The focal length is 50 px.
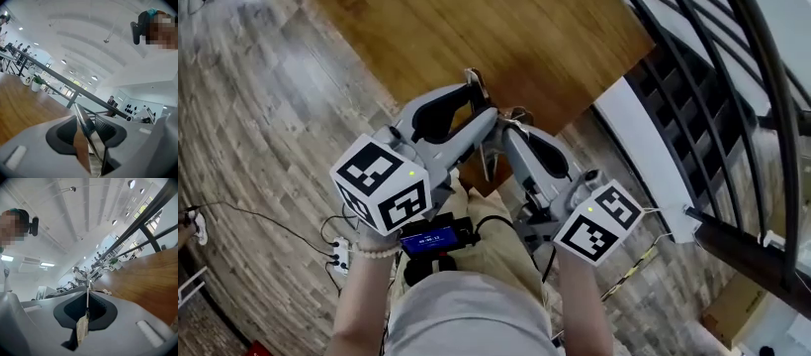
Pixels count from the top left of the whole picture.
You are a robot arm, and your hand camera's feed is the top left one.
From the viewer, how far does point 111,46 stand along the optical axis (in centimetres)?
219.1

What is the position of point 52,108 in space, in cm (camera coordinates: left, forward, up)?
(30.6, 36.8, -16.6)

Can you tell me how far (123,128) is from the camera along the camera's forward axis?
4.2 centimetres

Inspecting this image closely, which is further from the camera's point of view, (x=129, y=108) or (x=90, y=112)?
(x=129, y=108)

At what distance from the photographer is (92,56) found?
3509 millimetres

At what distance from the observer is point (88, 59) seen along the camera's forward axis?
3.942 meters

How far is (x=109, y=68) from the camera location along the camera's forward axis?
367.1 cm

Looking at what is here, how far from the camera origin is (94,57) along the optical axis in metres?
3.557

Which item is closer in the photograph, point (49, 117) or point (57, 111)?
point (49, 117)

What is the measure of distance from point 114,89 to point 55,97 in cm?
335.6

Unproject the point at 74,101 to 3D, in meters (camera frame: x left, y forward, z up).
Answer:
(0.203, 0.716, -0.181)

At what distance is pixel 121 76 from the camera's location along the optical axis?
2.779m

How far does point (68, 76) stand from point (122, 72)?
18.371 feet

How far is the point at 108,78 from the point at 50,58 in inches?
232.11

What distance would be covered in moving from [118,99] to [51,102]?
396.5cm

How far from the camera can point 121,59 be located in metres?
2.584

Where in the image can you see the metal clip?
[89,135]

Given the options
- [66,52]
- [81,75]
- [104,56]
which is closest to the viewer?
[104,56]
